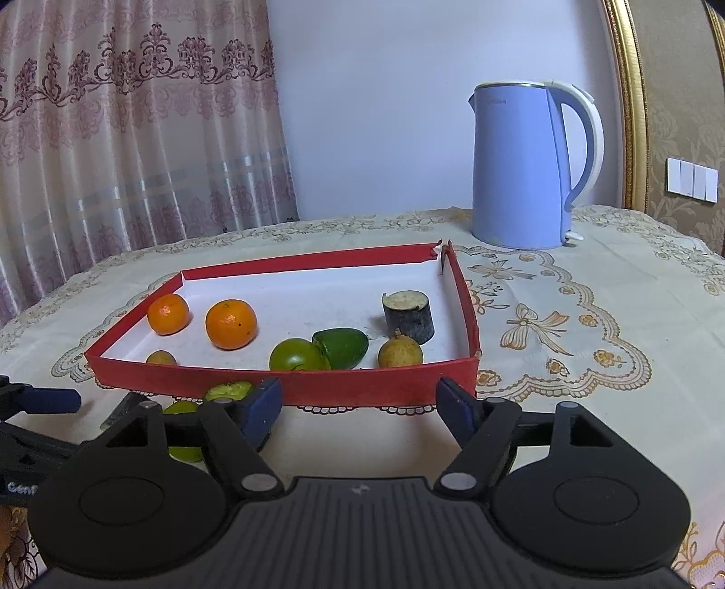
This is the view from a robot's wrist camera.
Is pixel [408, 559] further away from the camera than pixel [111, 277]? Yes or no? No.
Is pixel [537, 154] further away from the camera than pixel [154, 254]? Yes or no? No.
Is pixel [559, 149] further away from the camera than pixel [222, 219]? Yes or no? No.
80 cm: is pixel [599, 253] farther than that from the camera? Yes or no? No.
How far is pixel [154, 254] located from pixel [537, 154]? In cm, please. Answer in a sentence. My estimate is 71.2 cm.
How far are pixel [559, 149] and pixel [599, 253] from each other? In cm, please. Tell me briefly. ~14.7 cm
